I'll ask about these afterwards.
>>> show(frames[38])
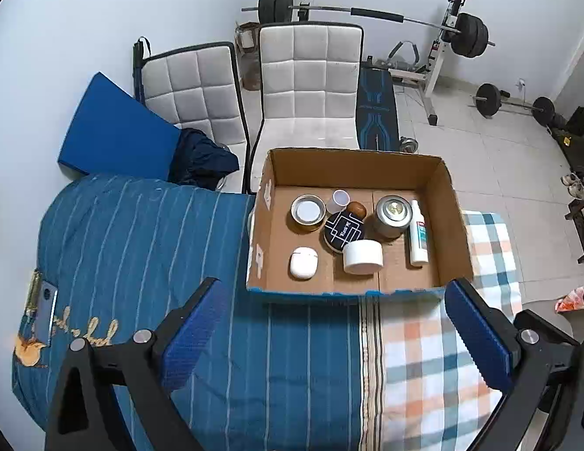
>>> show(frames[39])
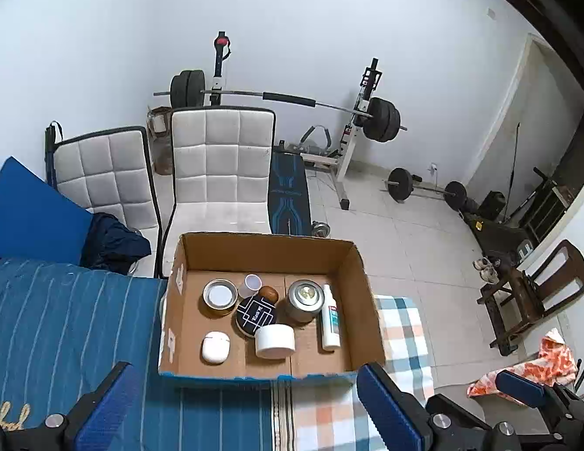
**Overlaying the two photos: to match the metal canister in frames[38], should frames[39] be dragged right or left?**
right

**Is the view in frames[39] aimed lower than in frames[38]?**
no

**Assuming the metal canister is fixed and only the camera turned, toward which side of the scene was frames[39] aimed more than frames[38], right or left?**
right

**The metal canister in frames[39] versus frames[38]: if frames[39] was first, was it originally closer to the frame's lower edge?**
yes

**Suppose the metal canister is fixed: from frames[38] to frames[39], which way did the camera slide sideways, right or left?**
right

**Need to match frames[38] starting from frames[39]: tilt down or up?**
down

